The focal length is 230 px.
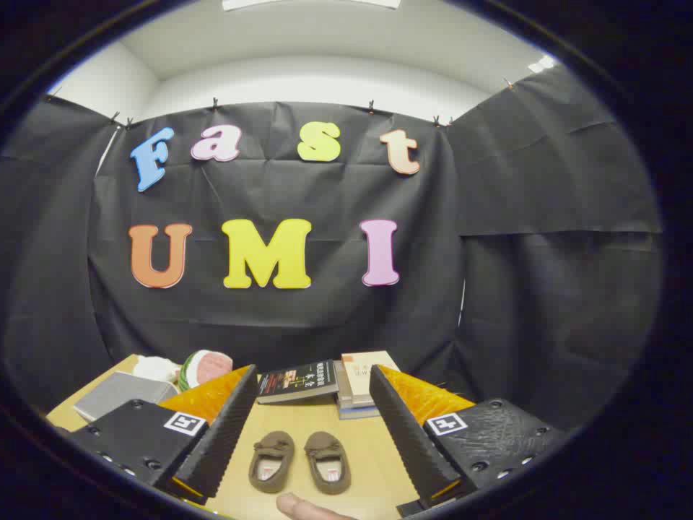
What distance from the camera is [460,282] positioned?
1074 millimetres

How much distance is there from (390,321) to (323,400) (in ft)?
1.708

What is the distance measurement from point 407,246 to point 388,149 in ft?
1.879

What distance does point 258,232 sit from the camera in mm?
886

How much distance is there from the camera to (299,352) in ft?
2.956

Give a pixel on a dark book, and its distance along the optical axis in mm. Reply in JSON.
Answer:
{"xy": [299, 381], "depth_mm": 600}

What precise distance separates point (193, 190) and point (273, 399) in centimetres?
97.5

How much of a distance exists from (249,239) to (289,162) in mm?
424

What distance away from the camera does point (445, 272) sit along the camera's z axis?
3.468ft

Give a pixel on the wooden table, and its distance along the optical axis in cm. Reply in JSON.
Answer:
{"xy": [302, 423], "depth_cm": 46.8}

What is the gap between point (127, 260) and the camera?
705 millimetres

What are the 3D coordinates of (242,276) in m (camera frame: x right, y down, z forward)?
(-0.416, 0.074, 0.865)

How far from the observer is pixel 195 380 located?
0.459 m

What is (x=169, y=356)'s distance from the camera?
72.9 cm

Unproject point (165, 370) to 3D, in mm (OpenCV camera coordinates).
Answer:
(-577, 415, 495)

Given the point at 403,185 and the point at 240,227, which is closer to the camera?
the point at 240,227

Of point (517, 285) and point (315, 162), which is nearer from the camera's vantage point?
point (517, 285)

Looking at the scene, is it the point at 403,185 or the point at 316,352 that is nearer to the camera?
the point at 316,352

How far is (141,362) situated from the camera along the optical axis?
0.462 metres

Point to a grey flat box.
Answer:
[120,393]
